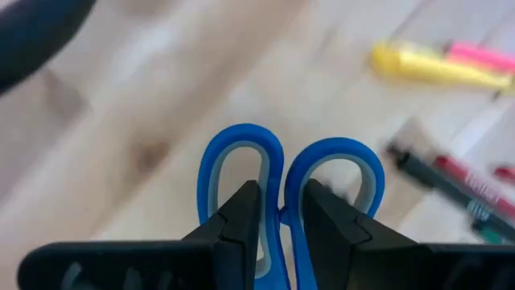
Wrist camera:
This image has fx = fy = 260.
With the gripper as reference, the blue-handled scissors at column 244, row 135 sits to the left.
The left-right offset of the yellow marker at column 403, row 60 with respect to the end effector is 2.7 inches to the right.
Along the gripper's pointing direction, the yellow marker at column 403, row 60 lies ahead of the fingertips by 2.0 inches.
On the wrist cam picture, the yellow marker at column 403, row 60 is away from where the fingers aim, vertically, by 2.0 inches up.
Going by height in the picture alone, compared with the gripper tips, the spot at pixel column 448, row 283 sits lower.
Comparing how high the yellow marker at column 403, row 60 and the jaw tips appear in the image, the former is higher.
